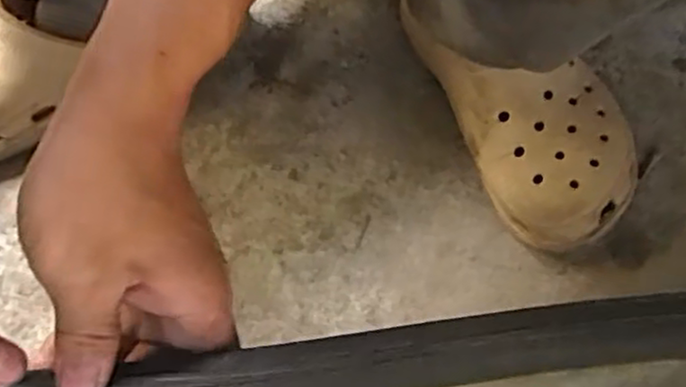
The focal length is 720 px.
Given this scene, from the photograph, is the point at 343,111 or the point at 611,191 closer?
the point at 611,191

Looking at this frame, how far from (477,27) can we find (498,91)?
0.284 ft

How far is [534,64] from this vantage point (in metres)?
0.36

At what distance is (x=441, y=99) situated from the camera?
0.54 meters

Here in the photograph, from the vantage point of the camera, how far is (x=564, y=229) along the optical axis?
1.390 feet

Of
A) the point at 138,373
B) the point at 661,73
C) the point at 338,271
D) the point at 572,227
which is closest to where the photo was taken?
the point at 138,373

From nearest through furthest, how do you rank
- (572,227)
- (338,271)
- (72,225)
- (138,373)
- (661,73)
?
(72,225), (138,373), (572,227), (338,271), (661,73)

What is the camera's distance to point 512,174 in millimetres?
440

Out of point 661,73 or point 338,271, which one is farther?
point 661,73

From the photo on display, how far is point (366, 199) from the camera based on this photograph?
1.629ft

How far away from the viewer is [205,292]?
25.8 cm

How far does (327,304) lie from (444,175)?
12.0 cm

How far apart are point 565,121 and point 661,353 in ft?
0.80

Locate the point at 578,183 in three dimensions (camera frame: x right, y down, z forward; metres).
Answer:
(0.146, -0.006, 0.426)

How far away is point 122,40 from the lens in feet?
0.85

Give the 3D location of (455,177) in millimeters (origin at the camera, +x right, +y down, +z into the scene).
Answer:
(80, -11, 493)

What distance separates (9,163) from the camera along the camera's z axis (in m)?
0.56

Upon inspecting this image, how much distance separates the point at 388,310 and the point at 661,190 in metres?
0.21

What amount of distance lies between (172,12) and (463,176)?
0.28 m

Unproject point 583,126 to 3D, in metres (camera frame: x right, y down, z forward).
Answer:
(0.157, -0.043, 0.448)

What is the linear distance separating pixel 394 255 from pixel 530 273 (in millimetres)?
90

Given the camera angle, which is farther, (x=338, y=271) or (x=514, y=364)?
(x=338, y=271)

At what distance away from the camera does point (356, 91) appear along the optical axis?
54.8cm
